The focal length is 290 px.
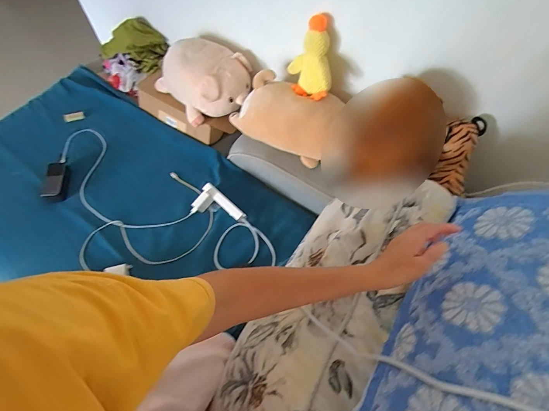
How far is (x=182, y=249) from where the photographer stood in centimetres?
96.0

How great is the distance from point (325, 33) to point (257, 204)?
0.583 m

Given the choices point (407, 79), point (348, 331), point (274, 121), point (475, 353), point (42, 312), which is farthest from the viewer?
point (274, 121)

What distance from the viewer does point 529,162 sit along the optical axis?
758mm

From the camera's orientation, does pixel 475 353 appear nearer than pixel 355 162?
Yes

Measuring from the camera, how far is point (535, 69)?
0.658 m

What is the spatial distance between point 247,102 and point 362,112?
36.5cm

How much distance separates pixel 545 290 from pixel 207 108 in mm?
989

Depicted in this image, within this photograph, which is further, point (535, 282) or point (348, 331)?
point (348, 331)

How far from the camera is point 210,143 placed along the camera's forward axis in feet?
3.779

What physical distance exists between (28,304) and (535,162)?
102.1 cm

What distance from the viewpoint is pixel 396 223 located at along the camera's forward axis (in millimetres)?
606

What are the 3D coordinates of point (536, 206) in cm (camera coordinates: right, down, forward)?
(41.8, 0.1, 46.1)

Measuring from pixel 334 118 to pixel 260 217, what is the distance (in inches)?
16.72

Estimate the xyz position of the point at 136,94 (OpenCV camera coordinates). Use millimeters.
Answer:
(-595, -480, 1252)

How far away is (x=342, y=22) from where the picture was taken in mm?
785

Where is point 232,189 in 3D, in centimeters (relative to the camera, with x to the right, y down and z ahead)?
(-15.6, -6.1, 107.4)

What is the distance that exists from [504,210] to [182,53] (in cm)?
98.0

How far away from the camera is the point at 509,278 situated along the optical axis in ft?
1.316

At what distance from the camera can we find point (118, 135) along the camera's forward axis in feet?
3.863

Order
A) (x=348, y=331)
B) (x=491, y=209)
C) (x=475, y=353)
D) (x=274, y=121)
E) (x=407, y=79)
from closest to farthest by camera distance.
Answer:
(x=475, y=353) → (x=491, y=209) → (x=348, y=331) → (x=407, y=79) → (x=274, y=121)

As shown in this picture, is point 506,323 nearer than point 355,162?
Yes

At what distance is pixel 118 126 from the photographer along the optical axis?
1.211 m
